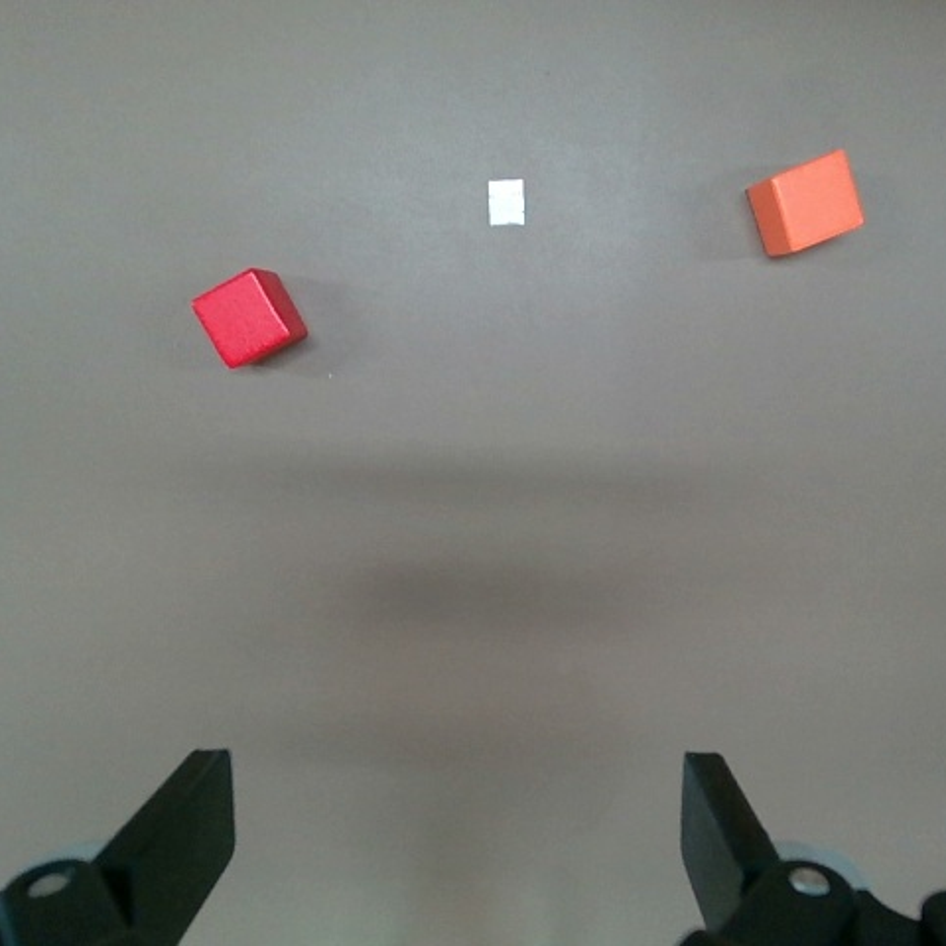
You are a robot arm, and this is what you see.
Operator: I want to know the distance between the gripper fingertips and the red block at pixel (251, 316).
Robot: Approx. 39.0 centimetres
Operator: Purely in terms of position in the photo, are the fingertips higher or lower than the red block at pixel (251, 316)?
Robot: Lower
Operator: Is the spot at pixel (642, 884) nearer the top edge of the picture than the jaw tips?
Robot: No
